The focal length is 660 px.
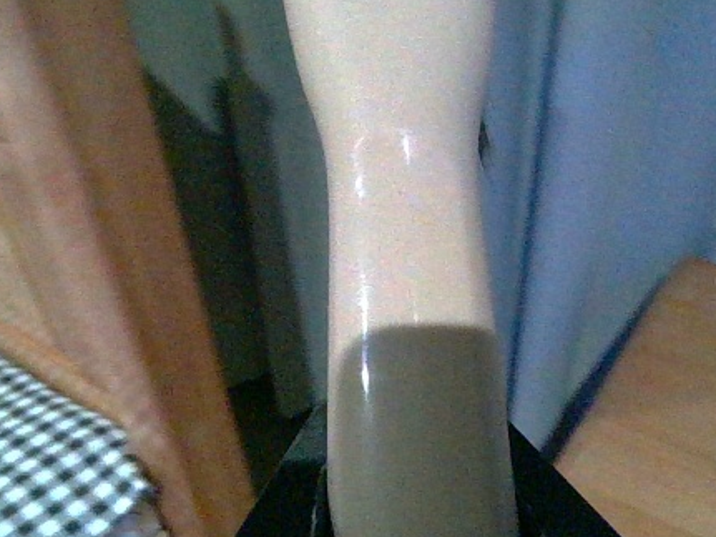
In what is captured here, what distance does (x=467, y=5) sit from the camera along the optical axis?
101mm

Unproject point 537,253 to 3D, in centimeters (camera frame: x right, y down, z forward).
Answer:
(17.9, -1.5, 66.6)

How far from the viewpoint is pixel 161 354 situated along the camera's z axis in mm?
404

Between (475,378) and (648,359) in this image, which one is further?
(648,359)

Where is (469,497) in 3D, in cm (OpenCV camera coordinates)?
(1.2, 2.6, 7.3)

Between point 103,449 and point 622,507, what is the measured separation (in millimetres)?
377

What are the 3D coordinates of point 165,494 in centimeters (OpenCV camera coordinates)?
(-13.5, 15.9, 45.8)

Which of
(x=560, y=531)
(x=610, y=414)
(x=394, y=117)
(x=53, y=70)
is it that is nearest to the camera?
(x=560, y=531)

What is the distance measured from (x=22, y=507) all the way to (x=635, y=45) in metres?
0.58

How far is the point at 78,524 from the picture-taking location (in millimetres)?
439

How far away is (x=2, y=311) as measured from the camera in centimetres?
51.7

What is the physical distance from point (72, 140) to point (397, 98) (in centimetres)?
27.9

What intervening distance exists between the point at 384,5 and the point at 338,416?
6.0 centimetres

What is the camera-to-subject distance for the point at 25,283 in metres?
0.44

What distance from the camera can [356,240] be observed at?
0.09 metres

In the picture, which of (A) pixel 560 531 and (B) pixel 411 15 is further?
(B) pixel 411 15

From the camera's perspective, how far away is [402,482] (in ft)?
0.24

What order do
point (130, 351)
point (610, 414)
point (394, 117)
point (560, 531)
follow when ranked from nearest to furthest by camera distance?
point (560, 531) → point (394, 117) → point (130, 351) → point (610, 414)

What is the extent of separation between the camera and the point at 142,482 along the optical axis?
0.47m

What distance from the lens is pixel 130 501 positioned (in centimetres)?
45.6

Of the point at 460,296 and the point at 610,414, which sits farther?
the point at 610,414
